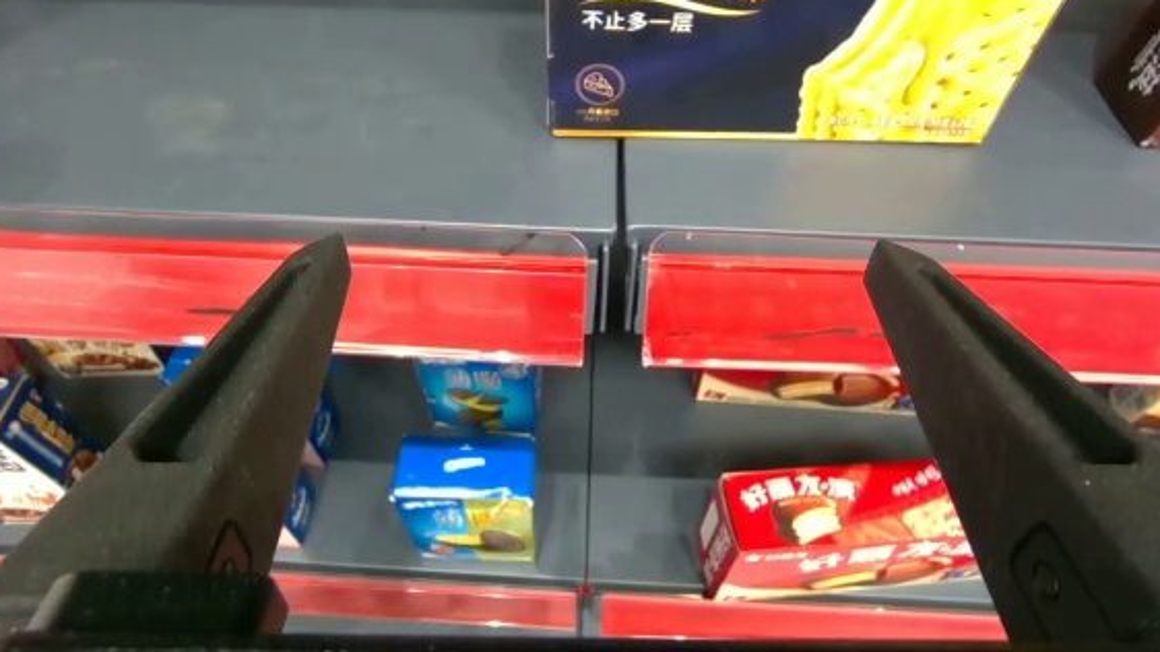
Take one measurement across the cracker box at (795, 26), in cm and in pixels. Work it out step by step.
Physical span: about 16.3 cm
Endpoints: (550, 26), (1047, 26)
Apparent span = 1047 - 550 = 497 px
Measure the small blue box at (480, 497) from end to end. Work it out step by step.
Physical span: about 9.7 cm
Endpoints: (391, 496), (533, 499)
Apparent span = sqrt((533 - 391)^2 + (499 - 496)^2) = 142 px
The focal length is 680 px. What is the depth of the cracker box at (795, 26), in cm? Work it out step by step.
Depth = focal length * physical span / apparent span = 680 * 16.3 / 497 = 22.3 cm
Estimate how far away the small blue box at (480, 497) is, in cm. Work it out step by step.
Depth = focal length * physical span / apparent span = 680 * 9.7 / 142 = 46.5 cm
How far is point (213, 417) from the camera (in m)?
0.080
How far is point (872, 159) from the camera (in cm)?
25.2
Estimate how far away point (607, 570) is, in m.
0.545
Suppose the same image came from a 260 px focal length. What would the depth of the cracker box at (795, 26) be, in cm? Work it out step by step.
Depth = focal length * physical span / apparent span = 260 * 16.3 / 497 = 8.5 cm
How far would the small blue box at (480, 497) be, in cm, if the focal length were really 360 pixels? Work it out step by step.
Depth = focal length * physical span / apparent span = 360 * 9.7 / 142 = 24.6 cm
